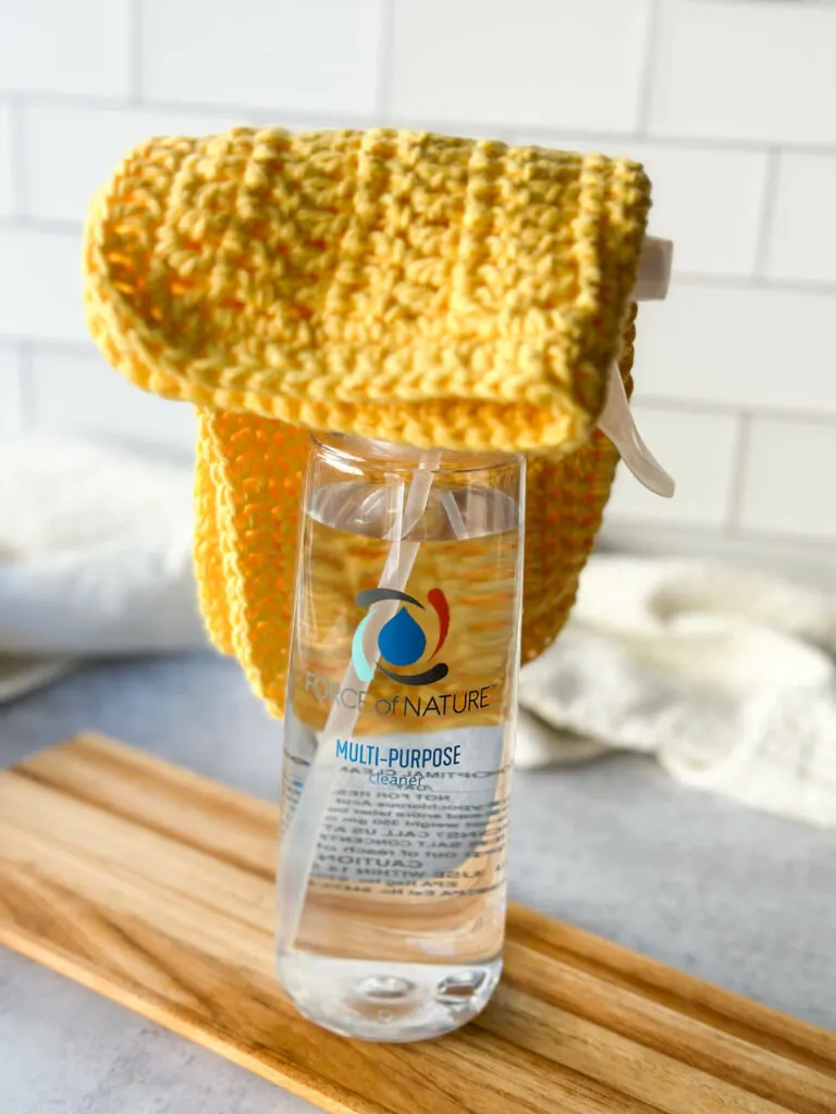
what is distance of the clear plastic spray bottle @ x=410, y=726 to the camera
0.550 m
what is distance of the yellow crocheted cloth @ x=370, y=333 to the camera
0.480 m
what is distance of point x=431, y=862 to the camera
0.567 m
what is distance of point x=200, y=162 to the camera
0.494 m
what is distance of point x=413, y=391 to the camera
0.472 m
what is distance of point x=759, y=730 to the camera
0.760 m
